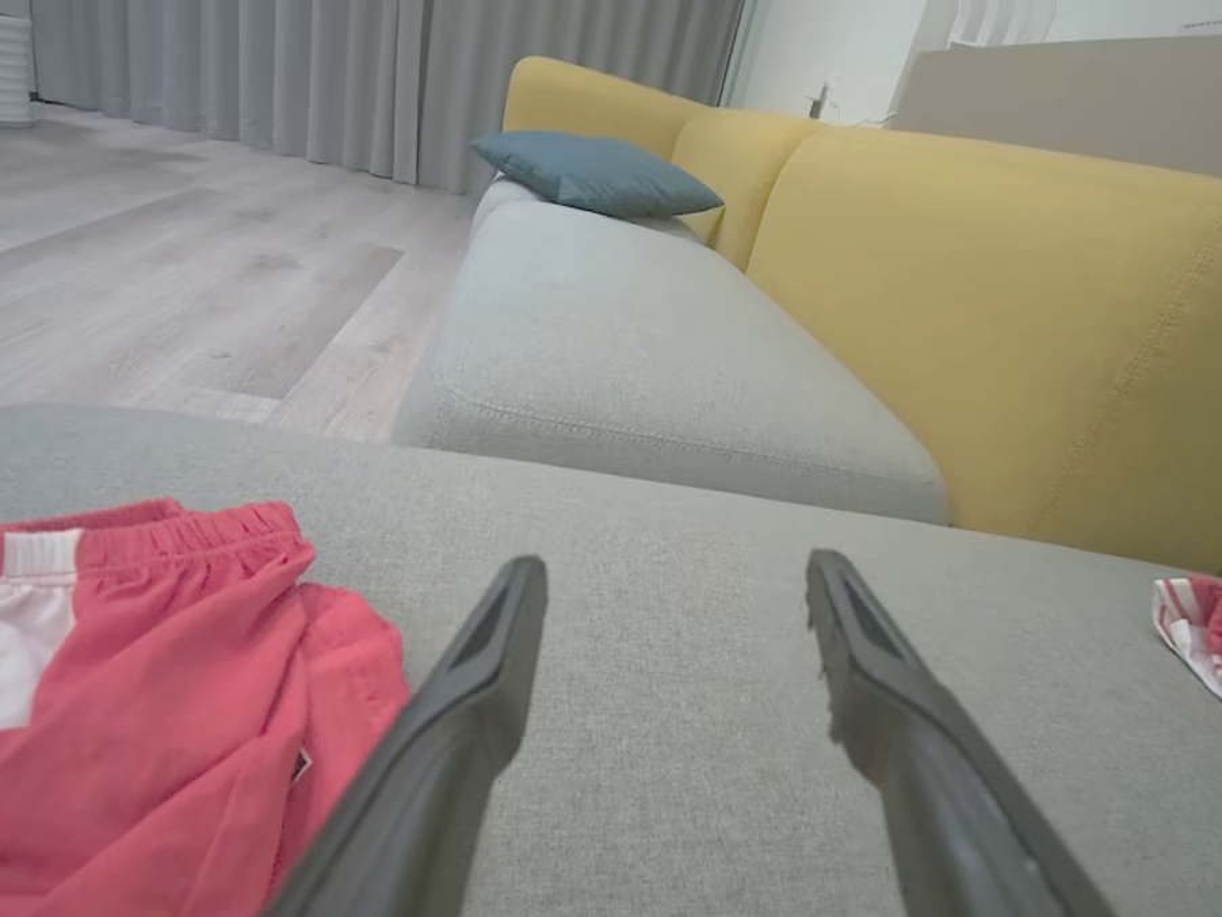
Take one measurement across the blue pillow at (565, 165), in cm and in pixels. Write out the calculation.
Real size ~ 65.1 cm
Edges: (472, 143), (722, 204)
Apparent size = sqrt((722 - 472)**2 + (204 - 143)**2) = 257 px
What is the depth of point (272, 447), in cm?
36.1
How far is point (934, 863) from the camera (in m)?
0.06
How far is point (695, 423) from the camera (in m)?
0.61
